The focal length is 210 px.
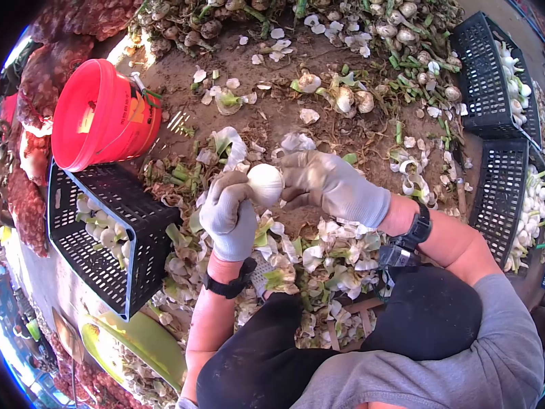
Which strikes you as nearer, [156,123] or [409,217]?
[409,217]

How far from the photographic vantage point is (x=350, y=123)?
1.503 feet

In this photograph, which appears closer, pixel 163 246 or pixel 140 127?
pixel 140 127

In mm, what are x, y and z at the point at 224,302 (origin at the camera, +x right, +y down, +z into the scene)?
(-74, 144, 282)

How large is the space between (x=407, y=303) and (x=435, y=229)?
0.402ft

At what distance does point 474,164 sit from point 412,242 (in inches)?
20.46

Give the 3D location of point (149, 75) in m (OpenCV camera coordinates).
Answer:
(-0.376, -0.385, 0.456)

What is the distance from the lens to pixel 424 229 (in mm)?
229

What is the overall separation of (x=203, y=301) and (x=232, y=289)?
0.053 m

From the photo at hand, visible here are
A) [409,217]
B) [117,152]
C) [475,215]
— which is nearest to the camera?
[409,217]

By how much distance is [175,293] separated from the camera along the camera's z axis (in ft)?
1.762

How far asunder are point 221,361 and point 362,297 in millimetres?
499

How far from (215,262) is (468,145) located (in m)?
0.765

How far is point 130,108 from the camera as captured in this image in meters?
0.344

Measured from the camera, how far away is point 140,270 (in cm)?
38.5

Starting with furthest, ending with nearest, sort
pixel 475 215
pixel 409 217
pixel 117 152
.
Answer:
pixel 475 215 → pixel 117 152 → pixel 409 217

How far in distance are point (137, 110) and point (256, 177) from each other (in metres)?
0.352

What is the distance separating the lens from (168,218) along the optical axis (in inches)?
17.55

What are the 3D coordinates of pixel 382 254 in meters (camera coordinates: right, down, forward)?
(0.155, 0.070, 0.261)

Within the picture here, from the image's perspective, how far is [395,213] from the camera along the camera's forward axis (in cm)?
23.7

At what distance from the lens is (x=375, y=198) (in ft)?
0.779

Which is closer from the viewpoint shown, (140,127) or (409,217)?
(409,217)

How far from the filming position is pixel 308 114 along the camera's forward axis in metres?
0.468
